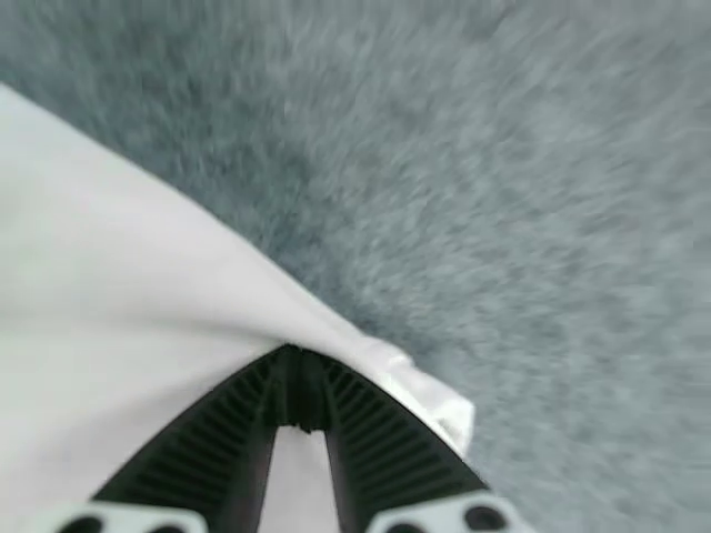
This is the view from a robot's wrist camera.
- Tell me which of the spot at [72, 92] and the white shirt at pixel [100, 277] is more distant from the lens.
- the spot at [72, 92]
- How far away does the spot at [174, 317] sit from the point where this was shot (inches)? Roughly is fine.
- 5 in
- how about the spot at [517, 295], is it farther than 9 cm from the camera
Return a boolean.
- true
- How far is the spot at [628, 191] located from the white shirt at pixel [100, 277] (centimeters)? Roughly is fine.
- 17 cm
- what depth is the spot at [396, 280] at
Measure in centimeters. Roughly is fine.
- 16 cm
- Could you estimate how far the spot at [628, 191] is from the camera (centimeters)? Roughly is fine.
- 17 cm
